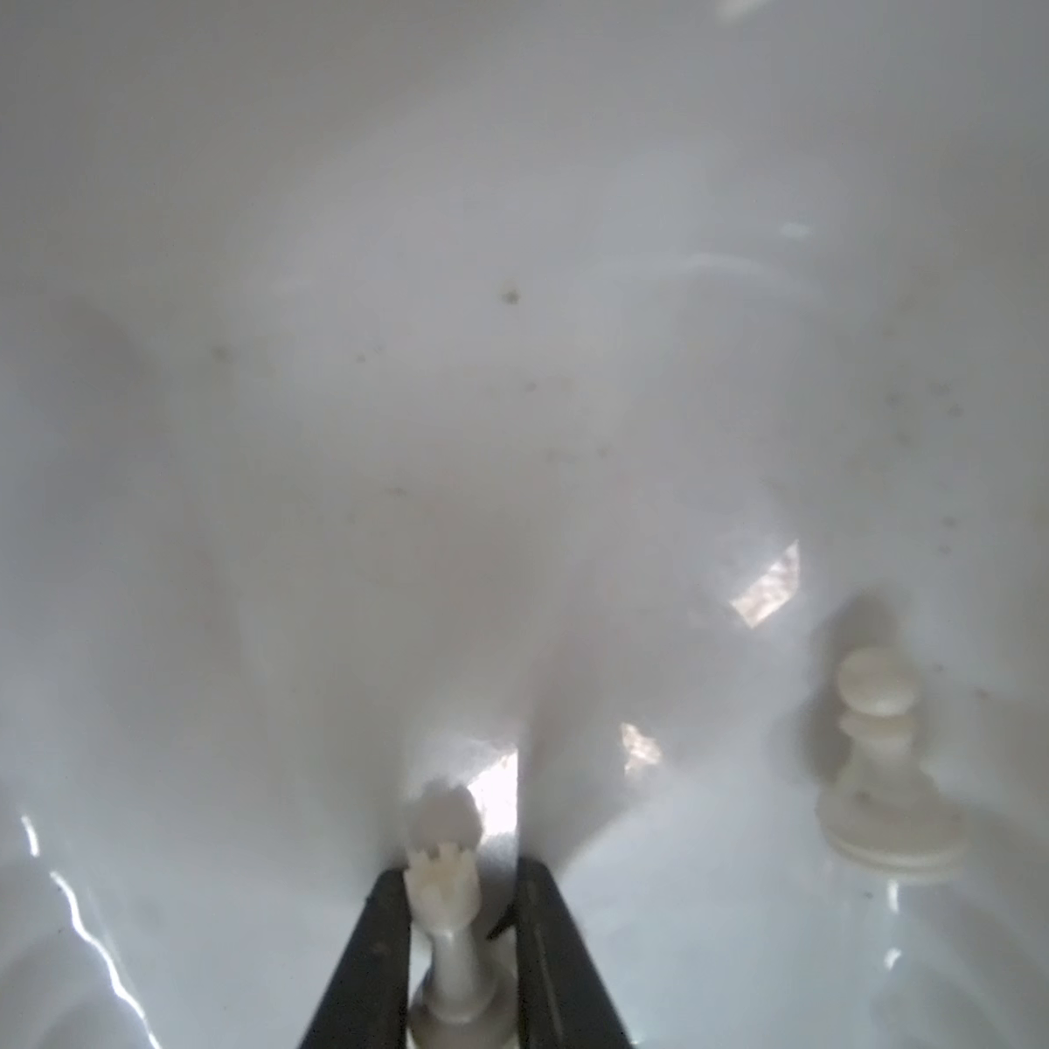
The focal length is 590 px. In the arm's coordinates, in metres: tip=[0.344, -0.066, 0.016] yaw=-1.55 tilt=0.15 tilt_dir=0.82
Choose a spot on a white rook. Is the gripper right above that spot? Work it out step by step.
White rook: at (448, 894)
Where the gripper would land: (454, 902)
Error right in the picture ≈ 0.000 m
Error up in the picture ≈ 0.008 m
Picture right, in the arm's axes = (cos(yaw), sin(yaw)) = (cos(-1.55), sin(-1.55)) = (0.021, -1.000)
Picture up, in the arm's axes = (-sin(yaw), cos(yaw)) = (1.000, 0.021)
Move = error right × picture right + error up × picture up = 0.000 × (0.021, -1.000) + 0.008 × (1.000, 0.021) = (0.008, 0.000) m
Goal = tip + move = (0.344, -0.066) + (0.008, 0.000) = (0.352, -0.066) m
Distance to move = √(0.008² + 0.000²) = 0.008 m
Lined up (within 0.02 m)? 0.008 < 0.02, so yes
